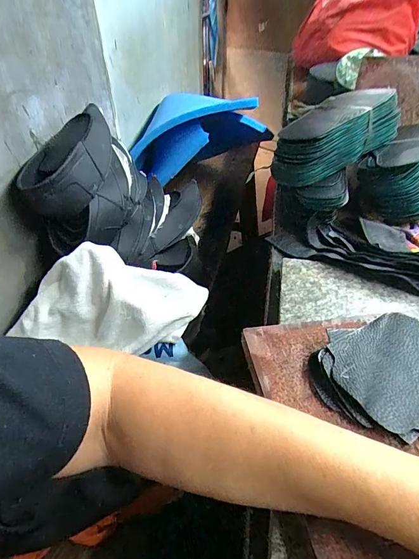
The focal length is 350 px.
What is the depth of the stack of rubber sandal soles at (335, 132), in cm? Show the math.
Edge pixels: (270, 169), (397, 98)
Actual size ≈ 23.2 cm
Size in pixels = √((397 - 270)² + (169 - 98)²) = 145 px
Depth = focal length · actual size / size in pixels = 350 · 23.2 / 145 = 56.0 cm
